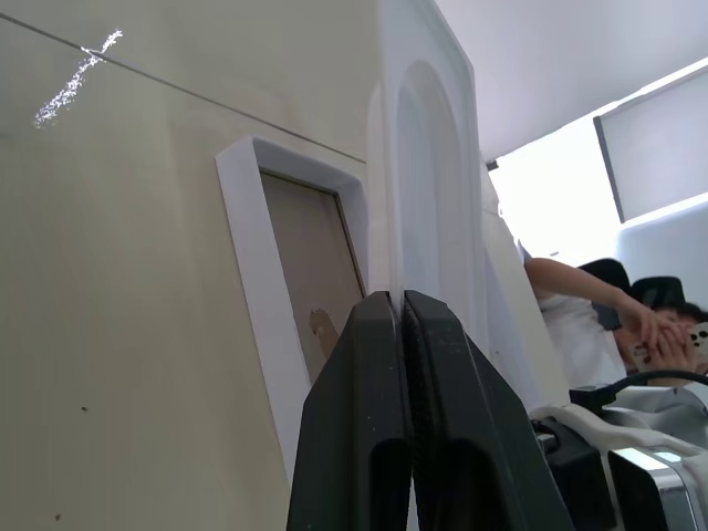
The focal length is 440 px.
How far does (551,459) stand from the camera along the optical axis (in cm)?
19.0

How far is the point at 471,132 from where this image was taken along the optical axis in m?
0.18

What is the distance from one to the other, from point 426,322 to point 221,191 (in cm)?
13.8

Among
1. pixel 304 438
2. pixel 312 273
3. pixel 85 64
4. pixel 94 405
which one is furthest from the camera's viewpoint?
pixel 312 273

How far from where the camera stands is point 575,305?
3.740ft

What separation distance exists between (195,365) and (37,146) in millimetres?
83

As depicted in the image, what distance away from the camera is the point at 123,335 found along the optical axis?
13.0 centimetres

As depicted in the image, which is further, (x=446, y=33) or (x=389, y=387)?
(x=446, y=33)

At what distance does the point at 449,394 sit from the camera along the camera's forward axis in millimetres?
63

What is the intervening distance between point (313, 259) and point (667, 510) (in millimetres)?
173

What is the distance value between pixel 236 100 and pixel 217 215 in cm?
7.5

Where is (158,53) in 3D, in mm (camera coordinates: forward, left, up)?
(187, 85, 93)

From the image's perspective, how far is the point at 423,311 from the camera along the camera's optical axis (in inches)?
3.23

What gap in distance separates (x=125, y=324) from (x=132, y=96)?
0.303ft

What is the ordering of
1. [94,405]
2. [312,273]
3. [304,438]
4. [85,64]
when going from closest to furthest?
[304,438]
[94,405]
[85,64]
[312,273]

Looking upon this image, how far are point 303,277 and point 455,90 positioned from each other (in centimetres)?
10.7

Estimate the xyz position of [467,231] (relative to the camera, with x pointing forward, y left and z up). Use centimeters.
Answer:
(17.5, -4.5, 1.4)

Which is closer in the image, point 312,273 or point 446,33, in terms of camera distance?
point 446,33

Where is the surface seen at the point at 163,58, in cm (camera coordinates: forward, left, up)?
(18.9, 8.4, 9.2)

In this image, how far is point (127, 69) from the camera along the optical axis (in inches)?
6.71

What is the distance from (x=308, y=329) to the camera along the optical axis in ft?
0.66

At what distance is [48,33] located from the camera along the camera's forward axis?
0.484ft

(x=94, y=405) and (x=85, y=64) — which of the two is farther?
(x=85, y=64)
